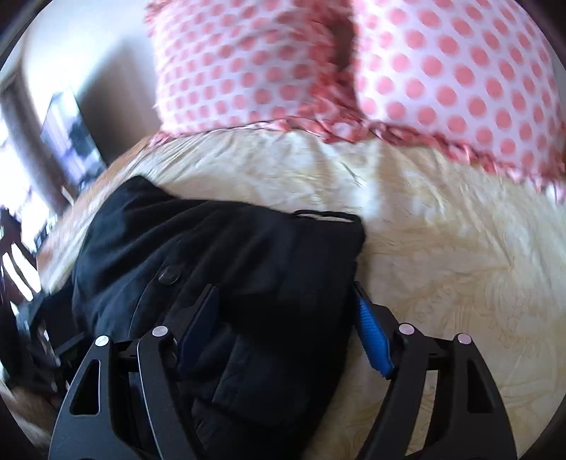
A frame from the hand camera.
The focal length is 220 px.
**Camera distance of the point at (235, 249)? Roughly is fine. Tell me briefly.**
Approximately 151 mm.

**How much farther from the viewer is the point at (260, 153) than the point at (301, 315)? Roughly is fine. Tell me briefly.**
Roughly 176 mm.

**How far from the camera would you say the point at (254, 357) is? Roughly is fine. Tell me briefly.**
Roughly 101 mm.

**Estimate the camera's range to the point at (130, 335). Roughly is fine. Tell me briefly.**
Looks like 109 mm.

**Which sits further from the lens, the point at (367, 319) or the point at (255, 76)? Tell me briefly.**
the point at (255, 76)

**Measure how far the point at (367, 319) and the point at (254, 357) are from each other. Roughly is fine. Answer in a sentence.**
I'd say 61 mm.

